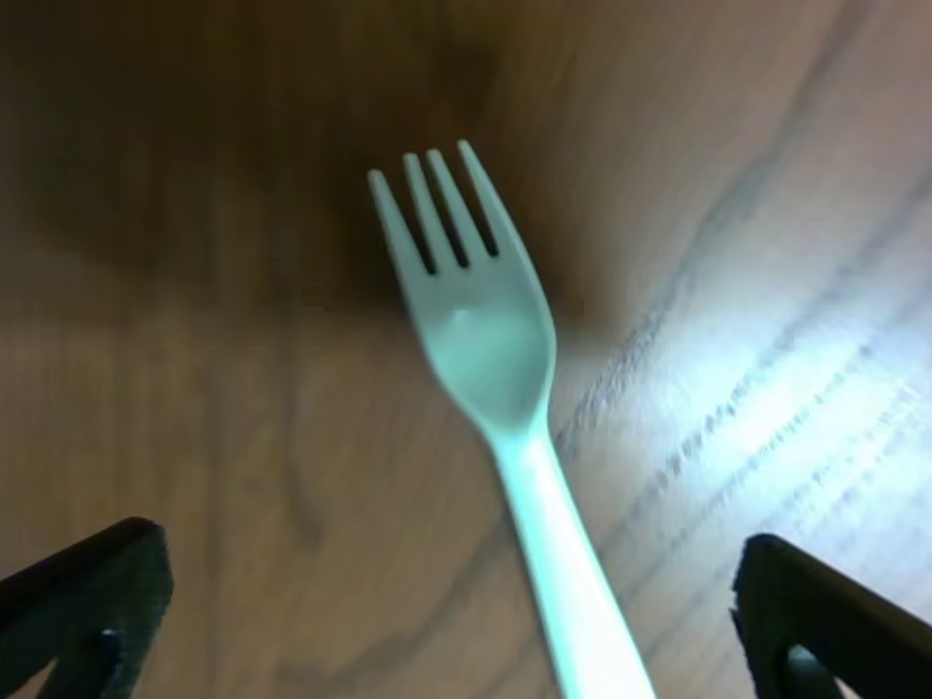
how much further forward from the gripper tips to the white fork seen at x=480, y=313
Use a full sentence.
Along the gripper's pointing direction, the white fork seen at x=480, y=313 lies ahead of the fingertips by 4.3 centimetres.

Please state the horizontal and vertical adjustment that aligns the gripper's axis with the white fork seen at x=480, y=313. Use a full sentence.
To line the gripper up with the white fork seen at x=480, y=313 in its own frame, it should move 0.6 centimetres right and 2.6 centimetres up.

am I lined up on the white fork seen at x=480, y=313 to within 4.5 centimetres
Yes.

